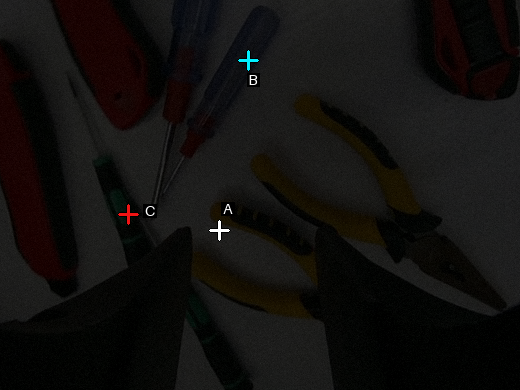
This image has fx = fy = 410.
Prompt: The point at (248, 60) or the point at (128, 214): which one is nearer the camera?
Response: The point at (248, 60)

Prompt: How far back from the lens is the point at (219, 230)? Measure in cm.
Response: Roughly 24.1 cm

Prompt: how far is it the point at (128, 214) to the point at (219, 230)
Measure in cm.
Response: Roughly 5.3 cm

